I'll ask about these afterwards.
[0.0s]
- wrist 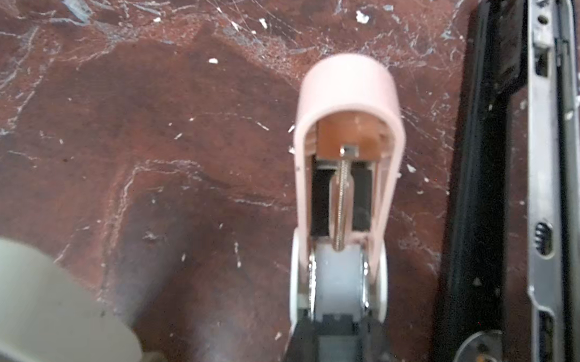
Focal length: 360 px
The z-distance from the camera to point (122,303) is 13.4 centimeters.
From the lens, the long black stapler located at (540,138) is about 10.2 centimeters away.
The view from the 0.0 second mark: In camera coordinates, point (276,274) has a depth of 13.1 centimeters.
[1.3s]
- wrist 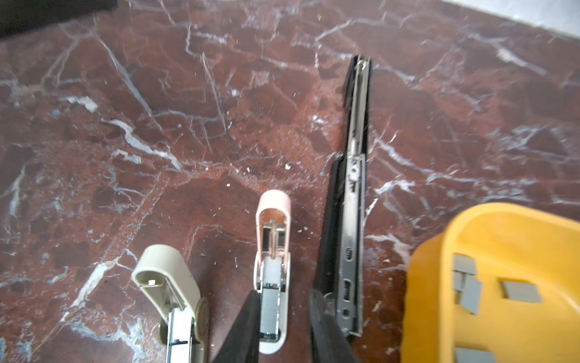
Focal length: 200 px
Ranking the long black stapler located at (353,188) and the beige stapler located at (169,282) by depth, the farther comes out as the long black stapler.
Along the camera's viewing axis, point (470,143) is 23.4 centimeters out.
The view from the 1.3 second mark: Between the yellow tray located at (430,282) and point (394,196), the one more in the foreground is the yellow tray located at (430,282).
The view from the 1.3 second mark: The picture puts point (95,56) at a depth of 29.6 centimeters.
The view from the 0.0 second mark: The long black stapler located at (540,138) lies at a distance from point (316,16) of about 9.7 centimeters.
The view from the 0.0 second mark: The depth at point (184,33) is 15.1 centimeters.
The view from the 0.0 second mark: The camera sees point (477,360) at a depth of 11.3 centimeters.
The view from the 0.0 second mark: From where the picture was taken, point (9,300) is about 7.1 centimeters away.
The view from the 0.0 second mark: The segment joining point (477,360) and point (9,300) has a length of 11.8 centimeters.
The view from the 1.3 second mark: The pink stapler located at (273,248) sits 15.2 centimeters from the camera.
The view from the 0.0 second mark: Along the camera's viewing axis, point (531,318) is 9.1 centimeters out.
